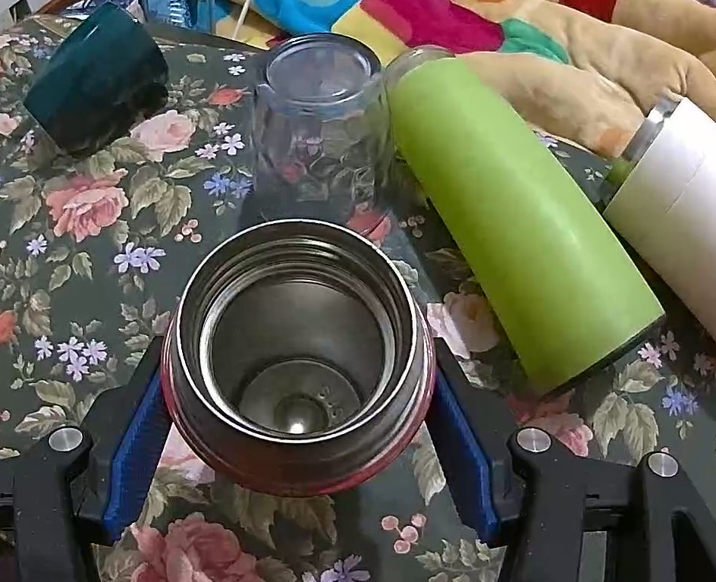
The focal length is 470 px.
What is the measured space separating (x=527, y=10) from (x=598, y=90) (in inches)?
5.99

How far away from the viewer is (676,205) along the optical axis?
182 mm

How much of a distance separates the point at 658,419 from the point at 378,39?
1.383 feet

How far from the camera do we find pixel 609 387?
207mm

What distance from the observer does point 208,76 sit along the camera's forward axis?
29.4 cm

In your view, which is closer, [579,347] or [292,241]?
[292,241]

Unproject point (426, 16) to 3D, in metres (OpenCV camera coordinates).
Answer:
(0.085, -0.299, 0.453)

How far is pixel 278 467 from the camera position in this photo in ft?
0.29

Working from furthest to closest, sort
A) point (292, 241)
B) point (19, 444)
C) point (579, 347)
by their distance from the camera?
point (19, 444)
point (579, 347)
point (292, 241)

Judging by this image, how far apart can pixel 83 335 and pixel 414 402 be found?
0.19 meters

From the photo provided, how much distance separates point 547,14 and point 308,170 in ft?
1.63

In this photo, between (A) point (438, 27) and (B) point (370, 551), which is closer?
(B) point (370, 551)

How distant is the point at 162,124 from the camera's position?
0.27 meters

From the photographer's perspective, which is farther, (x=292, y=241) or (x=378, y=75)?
(x=378, y=75)

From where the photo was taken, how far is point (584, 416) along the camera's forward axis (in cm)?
20.2

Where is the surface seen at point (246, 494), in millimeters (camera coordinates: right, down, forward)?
(-44, 88, 183)

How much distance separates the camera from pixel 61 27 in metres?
0.48

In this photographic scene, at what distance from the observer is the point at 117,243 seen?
234mm

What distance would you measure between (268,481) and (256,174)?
0.563ft

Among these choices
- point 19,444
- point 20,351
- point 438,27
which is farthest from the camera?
point 438,27

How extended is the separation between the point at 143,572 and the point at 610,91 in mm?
598

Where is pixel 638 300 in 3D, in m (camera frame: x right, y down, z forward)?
(0.108, 0.007, 0.157)

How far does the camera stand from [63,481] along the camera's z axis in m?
0.06
